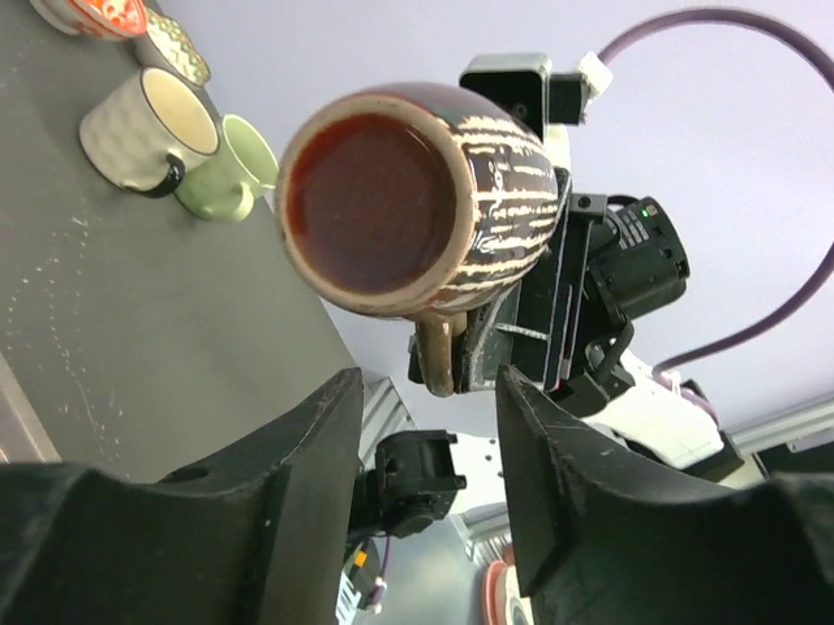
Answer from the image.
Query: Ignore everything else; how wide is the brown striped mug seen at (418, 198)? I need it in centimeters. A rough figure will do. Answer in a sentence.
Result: The estimated width of the brown striped mug seen at (418, 198) is 6 centimeters.
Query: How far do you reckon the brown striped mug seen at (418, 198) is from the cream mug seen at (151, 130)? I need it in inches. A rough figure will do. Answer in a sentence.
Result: The 3D distance between the brown striped mug seen at (418, 198) and the cream mug seen at (151, 130) comes to 17 inches.
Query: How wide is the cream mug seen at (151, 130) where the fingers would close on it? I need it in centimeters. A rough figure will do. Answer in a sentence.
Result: From the image, the width of the cream mug seen at (151, 130) is estimated at 12 centimeters.
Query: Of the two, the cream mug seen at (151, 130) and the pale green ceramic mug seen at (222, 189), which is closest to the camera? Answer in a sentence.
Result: Checking the cream mug seen at (151, 130) against the pale green ceramic mug seen at (222, 189), the one with less depth is the cream mug.
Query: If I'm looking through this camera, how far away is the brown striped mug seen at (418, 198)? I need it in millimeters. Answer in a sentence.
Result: The camera is separated from the brown striped mug seen at (418, 198) by 102 millimeters.
